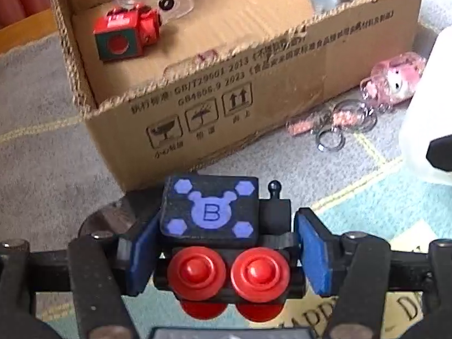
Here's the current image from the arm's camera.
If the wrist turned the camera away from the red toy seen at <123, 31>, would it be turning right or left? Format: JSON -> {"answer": "right"}
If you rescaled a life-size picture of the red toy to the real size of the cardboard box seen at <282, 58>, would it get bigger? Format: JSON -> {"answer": "yes"}
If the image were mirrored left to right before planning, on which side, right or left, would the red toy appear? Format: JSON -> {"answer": "right"}
